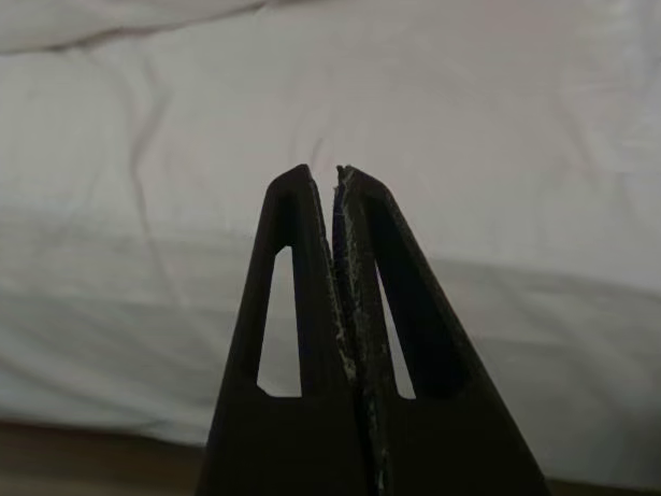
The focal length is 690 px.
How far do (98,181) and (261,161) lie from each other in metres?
0.118

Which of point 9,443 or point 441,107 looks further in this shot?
point 9,443

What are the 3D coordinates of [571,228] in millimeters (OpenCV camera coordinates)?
(155, -13, 461)

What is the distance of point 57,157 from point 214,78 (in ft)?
0.453

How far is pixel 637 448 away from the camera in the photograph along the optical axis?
21.41 inches

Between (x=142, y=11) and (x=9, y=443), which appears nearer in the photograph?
(x=142, y=11)

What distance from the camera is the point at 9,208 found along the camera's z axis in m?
0.482

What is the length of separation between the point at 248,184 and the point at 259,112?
0.222 feet

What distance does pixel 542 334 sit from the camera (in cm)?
47.8

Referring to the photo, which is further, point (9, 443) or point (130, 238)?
point (9, 443)

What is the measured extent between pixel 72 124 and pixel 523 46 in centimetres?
36.6

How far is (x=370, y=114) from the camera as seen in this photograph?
514mm

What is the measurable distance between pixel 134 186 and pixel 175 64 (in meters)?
0.133

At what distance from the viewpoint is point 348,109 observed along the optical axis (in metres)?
0.518

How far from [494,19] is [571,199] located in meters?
0.213

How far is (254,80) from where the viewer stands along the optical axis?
54.2 centimetres

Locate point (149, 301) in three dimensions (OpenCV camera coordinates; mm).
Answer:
(-132, 39, 498)

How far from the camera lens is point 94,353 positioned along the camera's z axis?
0.539 metres

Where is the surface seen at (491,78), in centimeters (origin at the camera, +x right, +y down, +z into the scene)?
(12.4, -13.3, 54.3)

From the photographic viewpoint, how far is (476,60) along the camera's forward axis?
56.0 cm

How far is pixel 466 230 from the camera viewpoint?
1.518 ft
